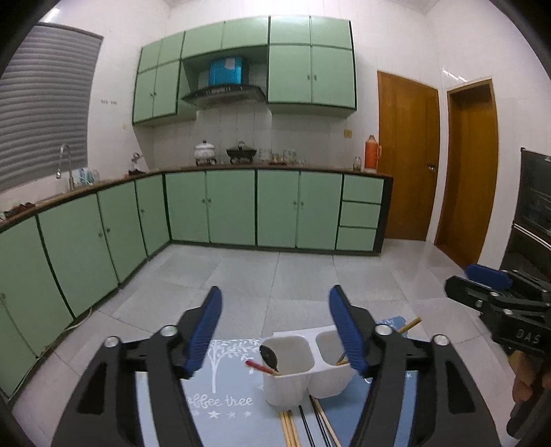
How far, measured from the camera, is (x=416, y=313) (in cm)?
110.7

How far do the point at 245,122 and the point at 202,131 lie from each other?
52.1cm

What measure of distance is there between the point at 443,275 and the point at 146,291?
2533 millimetres

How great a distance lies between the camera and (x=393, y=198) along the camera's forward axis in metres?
2.178

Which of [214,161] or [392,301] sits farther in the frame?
[214,161]

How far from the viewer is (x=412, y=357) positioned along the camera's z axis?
0.186 feet

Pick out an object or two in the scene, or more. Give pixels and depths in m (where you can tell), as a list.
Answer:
- tiled floor (276, 275): 1.587 m
- white two-cup utensil holder (296, 378): 0.224 m
- red-tipped chopstick (260, 367)
- blue mat (224, 406): 0.258 m

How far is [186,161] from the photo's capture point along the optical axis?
7.422 feet

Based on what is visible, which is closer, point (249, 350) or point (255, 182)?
point (249, 350)

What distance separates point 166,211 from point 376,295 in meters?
2.035

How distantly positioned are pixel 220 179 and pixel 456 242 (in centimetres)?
274.0

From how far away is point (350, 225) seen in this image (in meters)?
1.790

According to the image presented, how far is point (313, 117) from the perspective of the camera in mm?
1968

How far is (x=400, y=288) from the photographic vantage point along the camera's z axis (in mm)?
1390

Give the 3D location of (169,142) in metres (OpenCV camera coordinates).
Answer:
(-1.309, -1.130, 2.198)

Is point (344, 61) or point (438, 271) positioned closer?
point (344, 61)

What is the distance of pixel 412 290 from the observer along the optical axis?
134.5 cm

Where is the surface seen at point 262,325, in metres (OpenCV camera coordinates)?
(-0.073, 0.512, 1.105)
